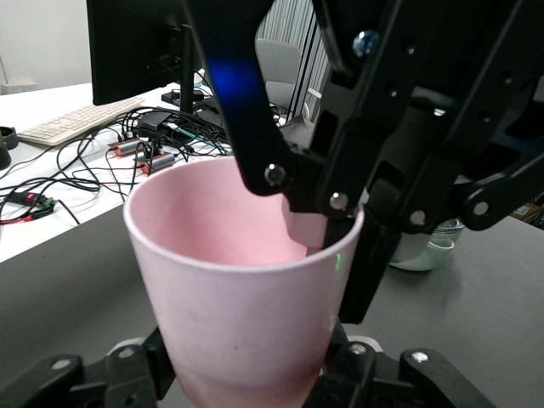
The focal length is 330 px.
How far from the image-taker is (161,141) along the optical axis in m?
0.966

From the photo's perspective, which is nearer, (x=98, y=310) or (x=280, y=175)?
(x=280, y=175)

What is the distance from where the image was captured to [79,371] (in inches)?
4.29

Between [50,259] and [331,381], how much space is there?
65.7 centimetres

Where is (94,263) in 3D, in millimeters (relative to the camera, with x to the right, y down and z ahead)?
(-332, 104, 605)

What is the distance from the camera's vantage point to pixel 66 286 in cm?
55.6

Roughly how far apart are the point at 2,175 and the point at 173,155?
1.291ft

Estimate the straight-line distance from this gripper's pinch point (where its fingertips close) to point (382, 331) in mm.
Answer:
525

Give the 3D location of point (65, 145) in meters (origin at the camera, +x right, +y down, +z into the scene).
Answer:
(-0.575, -0.170, 0.900)

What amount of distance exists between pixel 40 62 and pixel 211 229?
2.563 meters

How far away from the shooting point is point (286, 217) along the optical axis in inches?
4.47

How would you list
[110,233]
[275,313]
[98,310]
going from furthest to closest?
[110,233] > [98,310] > [275,313]

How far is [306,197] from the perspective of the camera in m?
0.104

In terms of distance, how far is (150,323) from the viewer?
534mm

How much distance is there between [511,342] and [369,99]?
2.545ft

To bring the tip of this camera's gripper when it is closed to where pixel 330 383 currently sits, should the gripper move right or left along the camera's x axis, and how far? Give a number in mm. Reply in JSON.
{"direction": "right", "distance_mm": 26}

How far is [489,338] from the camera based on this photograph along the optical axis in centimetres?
65.4

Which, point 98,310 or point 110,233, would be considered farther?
point 110,233

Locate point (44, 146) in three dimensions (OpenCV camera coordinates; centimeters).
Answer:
(-61.8, -16.4, 87.7)

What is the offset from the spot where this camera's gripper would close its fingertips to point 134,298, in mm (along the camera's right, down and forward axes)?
(-231, 95, 400)

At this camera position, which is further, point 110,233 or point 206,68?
point 110,233

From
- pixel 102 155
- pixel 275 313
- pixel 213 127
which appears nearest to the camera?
pixel 275 313

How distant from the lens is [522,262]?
89.4 centimetres

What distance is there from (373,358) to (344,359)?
1.0 cm

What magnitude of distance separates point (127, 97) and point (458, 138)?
0.942 metres

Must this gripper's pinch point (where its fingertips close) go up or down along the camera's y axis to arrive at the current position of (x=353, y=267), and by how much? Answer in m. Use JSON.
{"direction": "up", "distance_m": 0.040}

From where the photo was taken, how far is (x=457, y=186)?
0.118 m
